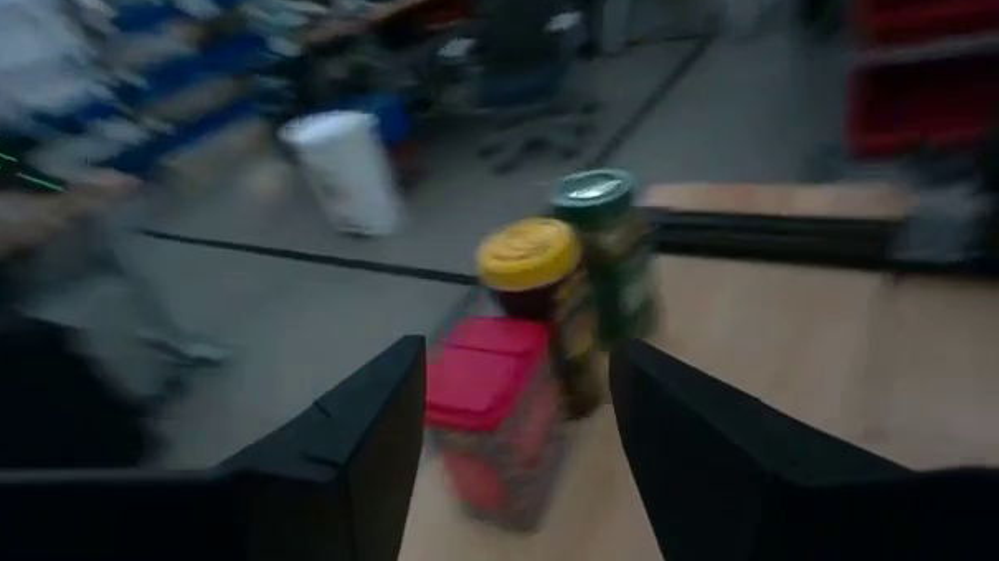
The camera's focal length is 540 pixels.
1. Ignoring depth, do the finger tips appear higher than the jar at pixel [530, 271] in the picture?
no
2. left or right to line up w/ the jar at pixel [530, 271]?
right
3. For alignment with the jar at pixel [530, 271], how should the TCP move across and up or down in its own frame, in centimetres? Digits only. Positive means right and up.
1.6, -3.1
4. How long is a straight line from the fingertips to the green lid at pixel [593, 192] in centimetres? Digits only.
19.6
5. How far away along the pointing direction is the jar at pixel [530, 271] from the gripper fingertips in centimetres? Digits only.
14.0
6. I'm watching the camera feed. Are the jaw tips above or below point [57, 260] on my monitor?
below
